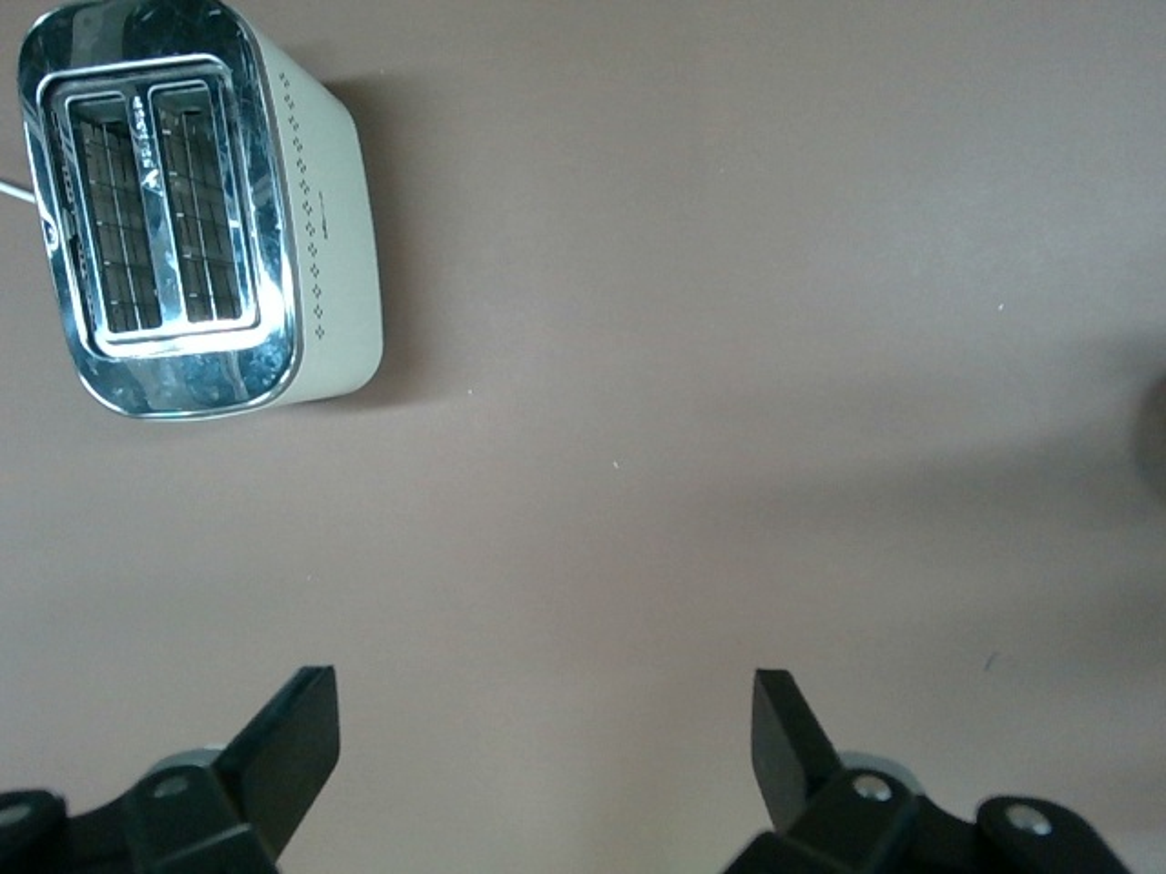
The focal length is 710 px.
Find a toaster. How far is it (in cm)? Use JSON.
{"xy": [201, 182], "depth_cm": 45.8}
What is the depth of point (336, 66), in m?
0.576
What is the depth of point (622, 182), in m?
0.577
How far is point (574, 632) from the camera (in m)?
0.633
